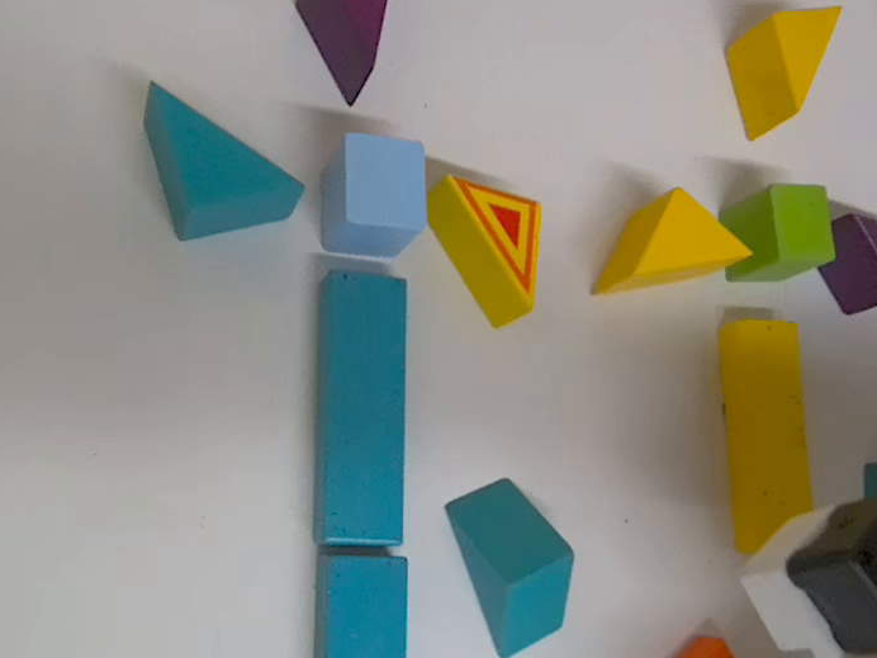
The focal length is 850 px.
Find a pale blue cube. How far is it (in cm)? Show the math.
Location: (371, 197)
Endpoints: (323, 195), (425, 199)
Apparent span = √((425 − 323)² + (199 − 195)²) = 102 px
Physical span ≈ 3.5 cm
Depth = focal length × physical span / apparent span = 850 × 3.5 / 102 = 29.2 cm
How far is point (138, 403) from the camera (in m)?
0.28
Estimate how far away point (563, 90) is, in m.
0.35
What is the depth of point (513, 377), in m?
0.33
